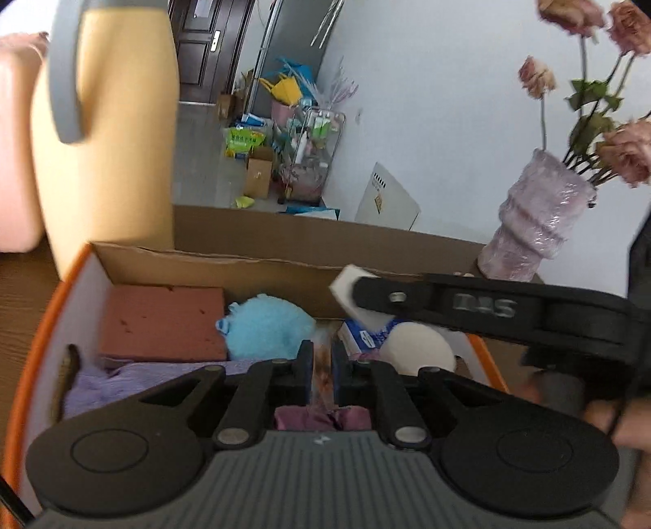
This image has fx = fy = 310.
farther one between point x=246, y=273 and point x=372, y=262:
Point x=372, y=262
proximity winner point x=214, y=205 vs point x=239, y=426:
Point x=239, y=426
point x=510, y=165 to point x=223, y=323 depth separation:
48 cm
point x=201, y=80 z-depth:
339 cm
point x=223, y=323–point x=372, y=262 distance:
24 cm
